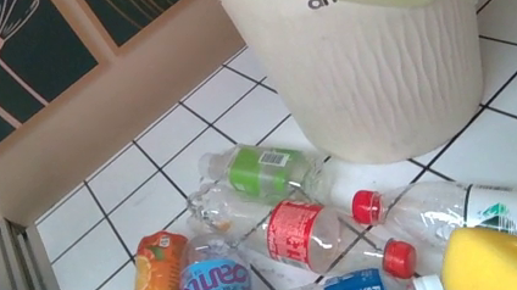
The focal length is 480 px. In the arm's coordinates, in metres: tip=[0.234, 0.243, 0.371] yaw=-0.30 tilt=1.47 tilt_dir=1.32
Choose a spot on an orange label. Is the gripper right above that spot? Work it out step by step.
Orange label: pixel (160, 251)
Spot straight below the gripper: below the picture
Gap right in the picture ~ -0.191 m
Gap up in the picture ~ 0.270 m
Picture right, in the arm's axes = (cos(yaw), sin(yaw)) = (cos(-0.30), sin(-0.30)) = (0.955, -0.296)
Picture up, in the arm's axes = (-sin(yaw), cos(yaw)) = (0.296, 0.955)
Move = gap right * picture right + gap up * picture up = -0.191 * (0.955, -0.296) + 0.270 * (0.296, 0.955) = (-0.102, 0.314) m
Target = tip + move = (0.234, 0.243) + (-0.102, 0.314) = (0.132, 0.557) m
Length of the move = sqrt((-0.102)**2 + 0.314**2) = 0.330 m
Lined up (within 0.02 m)? 0.330 >= 0.02, so no
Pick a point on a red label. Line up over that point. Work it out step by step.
Red label: pixel (292, 219)
Spot straight below the gripper: below the picture
Gap right in the picture ~ -0.045 m
Gap up in the picture ~ 0.251 m
Picture right, in the arm's axes = (cos(yaw), sin(yaw)) = (cos(-0.30), sin(-0.30)) = (0.955, -0.296)
Picture up, in the arm's axes = (-sin(yaw), cos(yaw)) = (0.296, 0.955)
Move = gap right * picture right + gap up * picture up = -0.045 * (0.955, -0.296) + 0.251 * (0.296, 0.955) = (0.031, 0.253) m
Target = tip + move = (0.234, 0.243) + (0.031, 0.253) = (0.265, 0.496) m
Length of the move = sqrt(0.031**2 + 0.253**2) = 0.255 m
Lined up to begin with (within 0.02 m)? 0.255 >= 0.02, so no
